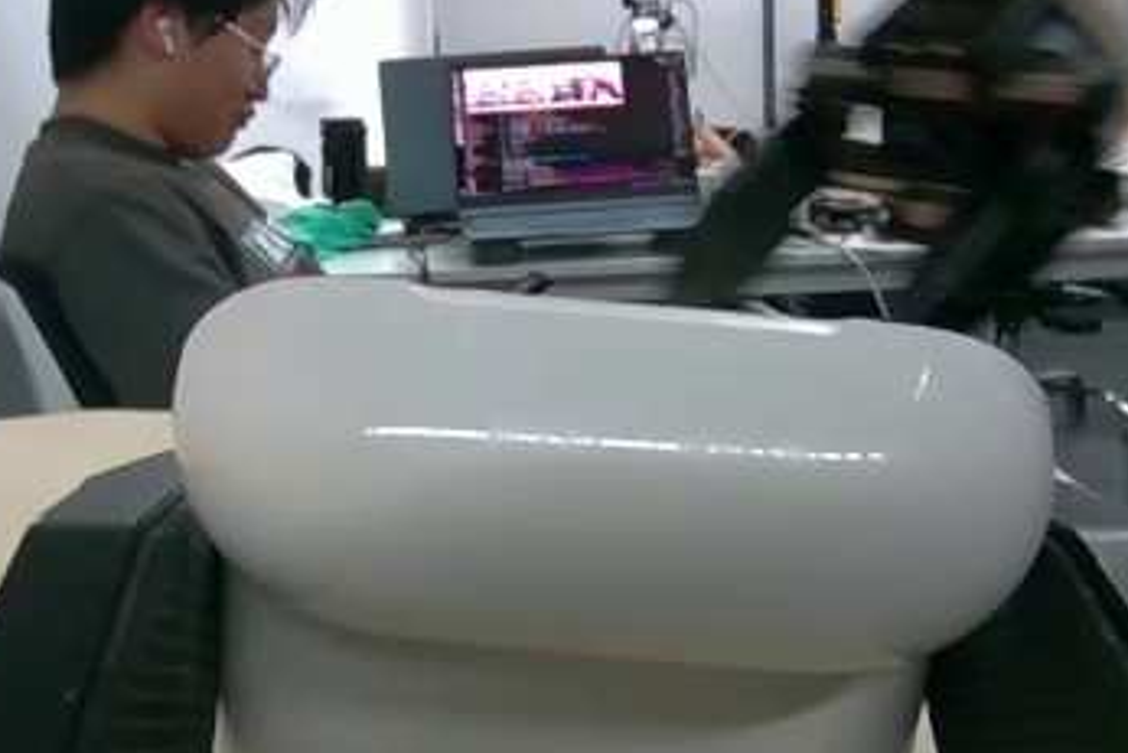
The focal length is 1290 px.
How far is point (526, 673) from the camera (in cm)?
8.3
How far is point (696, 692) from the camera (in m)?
0.083
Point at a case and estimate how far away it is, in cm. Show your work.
Pixel: (608, 565)
Edge pixels: (227, 581), (944, 646)
Apparent size = sqrt((944 - 227)**2 + (646 - 581)**2) = 720 px
Real size ~ 4.5 cm
Depth = focal length * real size / apparent size = 1290 * 4.5 / 720 = 8.1 cm
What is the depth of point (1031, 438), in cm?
7.7
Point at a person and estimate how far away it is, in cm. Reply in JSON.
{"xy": [167, 145], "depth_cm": 110.1}
